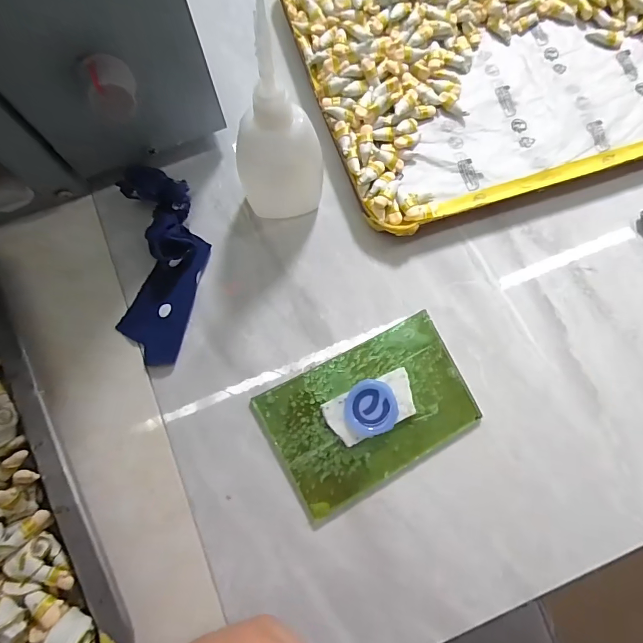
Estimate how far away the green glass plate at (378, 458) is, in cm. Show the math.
Edge pixels: (279, 463), (457, 368)
True size ≈ 10.6 cm
Apparent size = √((457 − 279)² + (463 − 368)²) = 202 px
Focal length ≈ 400 px
Depth = focal length × true size ÷ apparent size = 400 × 10.6 ÷ 202 = 21.0 cm
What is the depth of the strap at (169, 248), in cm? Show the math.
Edge pixels: (155, 167), (155, 367)
True size ≈ 10.9 cm
Apparent size = 367 − 167 = 200 px
Depth = focal length × true size ÷ apparent size = 400 × 10.9 ÷ 200 = 21.8 cm
